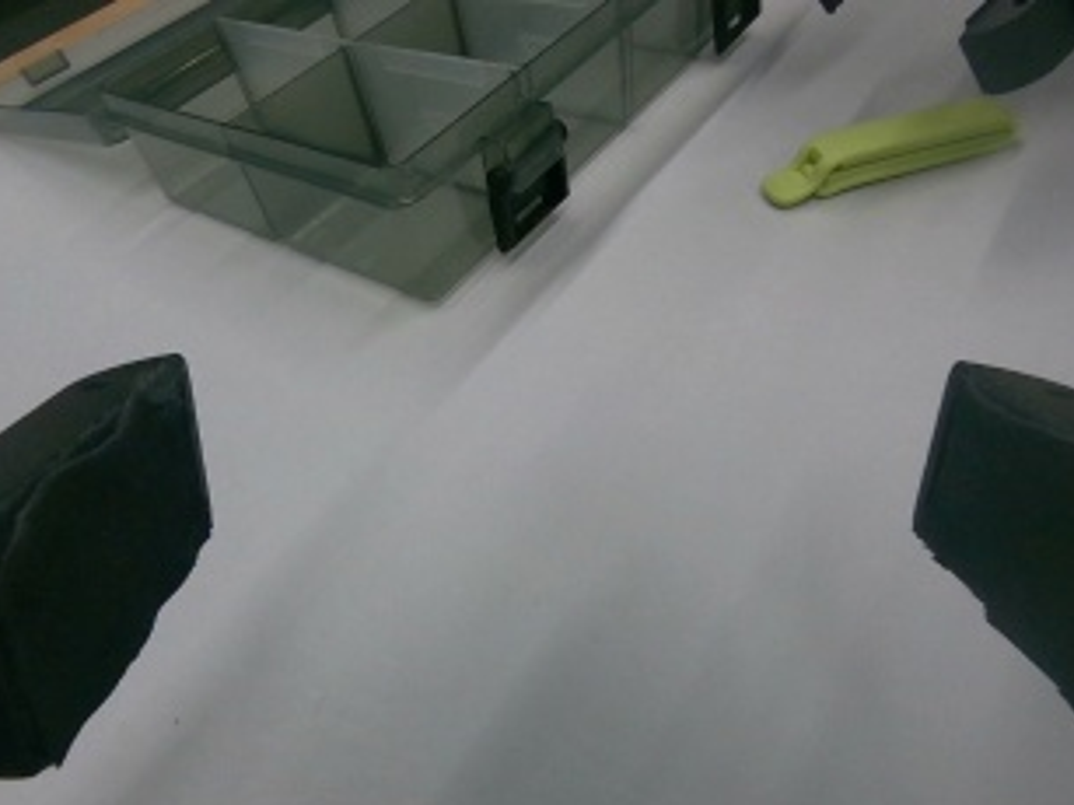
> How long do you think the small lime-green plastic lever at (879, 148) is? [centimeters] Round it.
Estimated 6 cm.
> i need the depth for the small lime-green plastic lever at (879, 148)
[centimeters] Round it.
19 cm from the camera.
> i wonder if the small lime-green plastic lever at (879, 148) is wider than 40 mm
no
